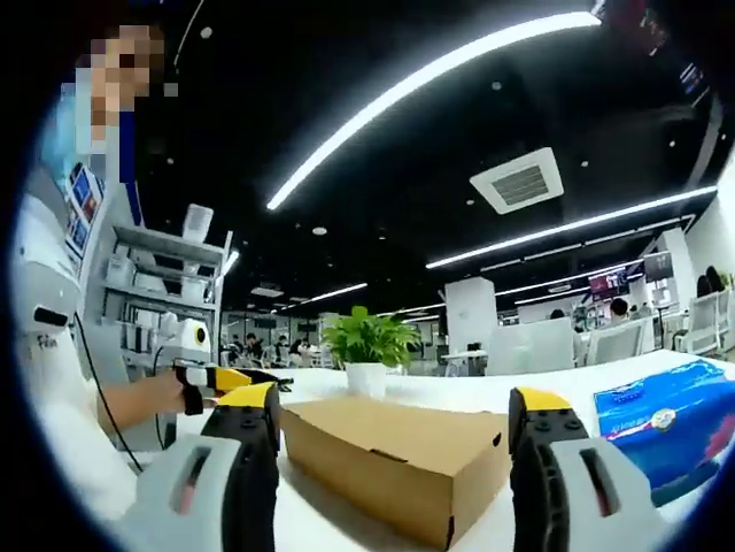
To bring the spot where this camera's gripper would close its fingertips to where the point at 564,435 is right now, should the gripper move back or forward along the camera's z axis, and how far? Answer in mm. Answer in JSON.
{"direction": "back", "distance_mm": 79}

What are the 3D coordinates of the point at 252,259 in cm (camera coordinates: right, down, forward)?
(-265.3, -41.6, 422.6)

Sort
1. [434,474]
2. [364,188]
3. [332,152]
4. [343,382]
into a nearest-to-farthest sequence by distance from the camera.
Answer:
[434,474]
[343,382]
[332,152]
[364,188]

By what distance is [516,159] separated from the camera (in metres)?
1.867

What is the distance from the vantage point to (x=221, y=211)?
277.4 cm

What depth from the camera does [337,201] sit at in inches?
114.56

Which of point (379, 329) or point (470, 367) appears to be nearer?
point (379, 329)

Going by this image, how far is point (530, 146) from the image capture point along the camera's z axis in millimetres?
1873

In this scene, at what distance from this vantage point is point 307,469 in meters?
0.243

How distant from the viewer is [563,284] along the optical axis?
15.913ft

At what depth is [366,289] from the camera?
224.68 inches

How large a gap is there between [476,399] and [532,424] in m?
0.711

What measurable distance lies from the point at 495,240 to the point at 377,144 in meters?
2.628

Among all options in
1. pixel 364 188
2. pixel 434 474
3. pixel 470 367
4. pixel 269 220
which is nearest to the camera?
pixel 434 474

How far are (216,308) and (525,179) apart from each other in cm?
331.3

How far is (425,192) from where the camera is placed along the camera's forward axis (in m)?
2.754

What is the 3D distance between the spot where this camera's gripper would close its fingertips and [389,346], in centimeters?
72.1

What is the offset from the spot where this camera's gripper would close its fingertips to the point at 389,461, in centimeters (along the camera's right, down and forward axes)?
(-0.9, 8.7, 2.4)

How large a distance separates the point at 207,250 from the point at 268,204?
3.327ft

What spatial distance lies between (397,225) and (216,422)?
351.7cm

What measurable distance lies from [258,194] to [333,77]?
1.809m

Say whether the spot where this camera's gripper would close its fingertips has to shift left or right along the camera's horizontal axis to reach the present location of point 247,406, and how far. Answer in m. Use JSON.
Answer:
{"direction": "left", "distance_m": 0.068}

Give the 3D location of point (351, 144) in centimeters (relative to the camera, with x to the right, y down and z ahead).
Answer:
(-33.8, -132.3, 207.0)

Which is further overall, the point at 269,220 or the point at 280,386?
the point at 269,220

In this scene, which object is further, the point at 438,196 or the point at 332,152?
the point at 438,196

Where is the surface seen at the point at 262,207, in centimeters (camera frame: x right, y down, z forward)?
(-167.1, -97.9, 283.7)

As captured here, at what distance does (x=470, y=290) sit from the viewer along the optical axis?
5083 millimetres
